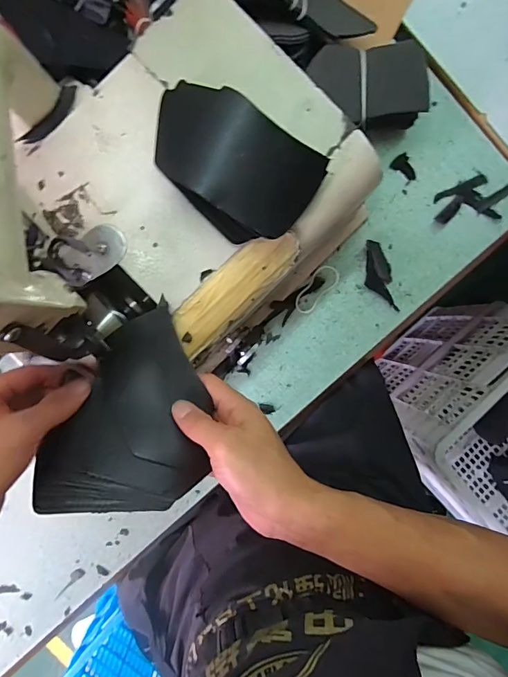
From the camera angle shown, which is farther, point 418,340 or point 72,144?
point 418,340

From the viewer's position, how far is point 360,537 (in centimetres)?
28.3

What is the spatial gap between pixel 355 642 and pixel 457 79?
1.859ft

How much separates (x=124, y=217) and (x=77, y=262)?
2.16 inches

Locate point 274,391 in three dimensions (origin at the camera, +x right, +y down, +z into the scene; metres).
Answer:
(0.025, 0.064, 0.489)

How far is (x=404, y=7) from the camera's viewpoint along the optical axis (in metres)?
0.461

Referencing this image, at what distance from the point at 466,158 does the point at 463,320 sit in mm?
614

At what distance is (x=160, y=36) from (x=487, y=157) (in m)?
0.384

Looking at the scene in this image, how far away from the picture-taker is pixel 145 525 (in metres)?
0.487

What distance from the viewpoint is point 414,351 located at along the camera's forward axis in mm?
1081

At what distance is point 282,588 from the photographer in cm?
34.6

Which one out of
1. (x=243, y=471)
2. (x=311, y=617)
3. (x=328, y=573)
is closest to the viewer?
(x=243, y=471)

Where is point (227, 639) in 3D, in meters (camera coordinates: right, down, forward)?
(-0.022, 0.251, 0.338)

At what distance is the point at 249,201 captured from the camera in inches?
12.52

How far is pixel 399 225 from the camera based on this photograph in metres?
0.484

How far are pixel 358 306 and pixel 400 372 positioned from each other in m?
0.620

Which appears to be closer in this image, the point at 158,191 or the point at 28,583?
the point at 158,191

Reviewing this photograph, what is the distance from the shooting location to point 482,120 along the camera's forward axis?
1.556ft

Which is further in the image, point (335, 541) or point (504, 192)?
point (504, 192)

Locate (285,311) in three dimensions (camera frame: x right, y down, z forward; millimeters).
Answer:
(38, -33, 485)

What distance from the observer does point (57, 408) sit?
0.294 meters

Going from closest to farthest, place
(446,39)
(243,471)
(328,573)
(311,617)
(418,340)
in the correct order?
(243,471) → (311,617) → (328,573) → (446,39) → (418,340)

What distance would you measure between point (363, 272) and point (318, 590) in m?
0.334
